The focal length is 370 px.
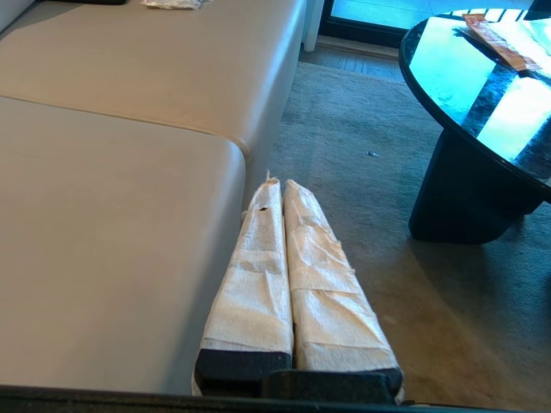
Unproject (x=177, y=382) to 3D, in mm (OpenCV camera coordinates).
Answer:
(-89, 159, 325)

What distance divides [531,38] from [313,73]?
0.88 m

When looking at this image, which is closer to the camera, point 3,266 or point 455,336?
point 3,266

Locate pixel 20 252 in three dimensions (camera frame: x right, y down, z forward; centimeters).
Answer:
(-25.3, 4.5, 34.7)

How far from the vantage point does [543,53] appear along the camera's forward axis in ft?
2.86

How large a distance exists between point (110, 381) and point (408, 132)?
1.35 meters

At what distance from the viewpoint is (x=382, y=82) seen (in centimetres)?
166.6

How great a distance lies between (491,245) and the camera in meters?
1.07

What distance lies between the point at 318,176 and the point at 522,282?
60.5cm

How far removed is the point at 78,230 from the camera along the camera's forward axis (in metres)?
0.38

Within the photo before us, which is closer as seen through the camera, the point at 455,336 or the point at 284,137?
the point at 455,336

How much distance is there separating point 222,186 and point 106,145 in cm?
16.8

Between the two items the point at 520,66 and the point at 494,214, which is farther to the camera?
the point at 494,214

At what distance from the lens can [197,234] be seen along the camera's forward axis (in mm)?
405

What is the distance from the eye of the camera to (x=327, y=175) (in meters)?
1.19

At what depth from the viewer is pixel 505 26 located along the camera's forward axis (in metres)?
0.97

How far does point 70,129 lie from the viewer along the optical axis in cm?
50.1

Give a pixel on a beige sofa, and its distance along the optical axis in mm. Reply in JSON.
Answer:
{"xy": [80, 229], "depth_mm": 378}
